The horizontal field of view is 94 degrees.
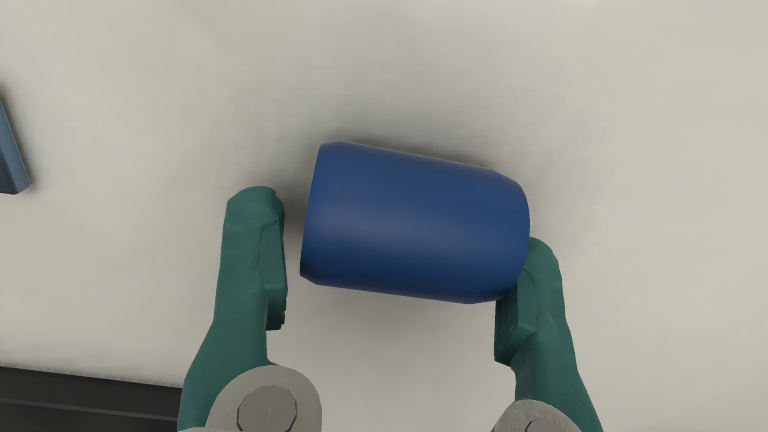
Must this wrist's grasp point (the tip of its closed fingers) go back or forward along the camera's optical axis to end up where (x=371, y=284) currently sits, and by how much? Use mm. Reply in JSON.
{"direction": "back", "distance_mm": 23}

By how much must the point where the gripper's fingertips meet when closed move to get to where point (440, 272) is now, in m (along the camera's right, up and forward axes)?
(0.011, -0.008, -0.026)

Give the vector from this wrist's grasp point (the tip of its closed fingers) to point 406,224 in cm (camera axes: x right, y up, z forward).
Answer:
(0.2, 0.5, -3.1)

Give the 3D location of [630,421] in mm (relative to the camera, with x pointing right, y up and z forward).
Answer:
(150, -125, 220)

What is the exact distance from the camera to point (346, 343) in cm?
18.0

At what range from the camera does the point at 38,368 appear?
0.629 ft

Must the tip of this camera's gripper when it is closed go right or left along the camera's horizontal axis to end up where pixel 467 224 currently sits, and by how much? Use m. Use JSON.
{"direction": "right", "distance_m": 0.018}

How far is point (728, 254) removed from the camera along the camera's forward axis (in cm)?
14.8

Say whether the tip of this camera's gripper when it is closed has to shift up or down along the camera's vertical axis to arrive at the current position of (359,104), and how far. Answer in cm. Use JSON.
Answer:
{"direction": "up", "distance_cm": 4.3}

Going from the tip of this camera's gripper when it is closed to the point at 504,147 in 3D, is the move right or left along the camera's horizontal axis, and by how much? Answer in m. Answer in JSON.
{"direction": "right", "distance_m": 0.037}

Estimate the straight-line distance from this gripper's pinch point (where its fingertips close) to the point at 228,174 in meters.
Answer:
0.063

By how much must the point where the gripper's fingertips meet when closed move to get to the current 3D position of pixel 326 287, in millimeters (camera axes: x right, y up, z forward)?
(-29, -24, 36)

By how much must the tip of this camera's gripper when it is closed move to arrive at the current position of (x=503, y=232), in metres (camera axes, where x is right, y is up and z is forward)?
(0.028, 0.003, -0.027)

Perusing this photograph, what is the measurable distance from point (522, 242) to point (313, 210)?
5.6 cm

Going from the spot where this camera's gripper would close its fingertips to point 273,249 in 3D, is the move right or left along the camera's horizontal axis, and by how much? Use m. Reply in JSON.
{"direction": "left", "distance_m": 0.032}

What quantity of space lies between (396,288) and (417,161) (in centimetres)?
3.6

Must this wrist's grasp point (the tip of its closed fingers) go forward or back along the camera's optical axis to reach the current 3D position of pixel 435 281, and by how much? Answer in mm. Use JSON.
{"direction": "back", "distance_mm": 24}

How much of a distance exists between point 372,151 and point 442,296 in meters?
0.046

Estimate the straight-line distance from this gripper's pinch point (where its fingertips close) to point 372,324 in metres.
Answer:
0.067

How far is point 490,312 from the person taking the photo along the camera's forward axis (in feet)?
0.548
